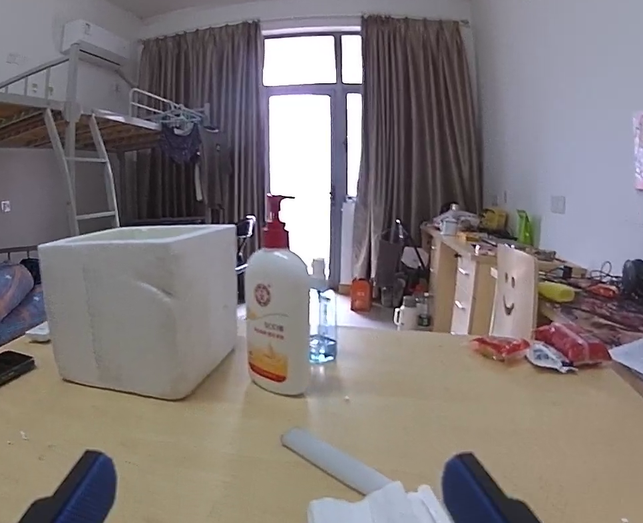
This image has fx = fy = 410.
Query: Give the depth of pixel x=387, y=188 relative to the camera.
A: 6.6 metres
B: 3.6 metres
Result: B: 3.6 metres
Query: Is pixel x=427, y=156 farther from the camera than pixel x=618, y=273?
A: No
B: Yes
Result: B: Yes
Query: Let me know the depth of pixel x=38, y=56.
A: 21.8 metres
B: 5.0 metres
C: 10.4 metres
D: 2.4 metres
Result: D: 2.4 metres
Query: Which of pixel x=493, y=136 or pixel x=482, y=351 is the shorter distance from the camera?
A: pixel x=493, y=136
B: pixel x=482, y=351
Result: B: pixel x=482, y=351
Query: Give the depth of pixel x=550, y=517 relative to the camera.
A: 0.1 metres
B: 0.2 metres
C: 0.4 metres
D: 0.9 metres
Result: B: 0.2 metres
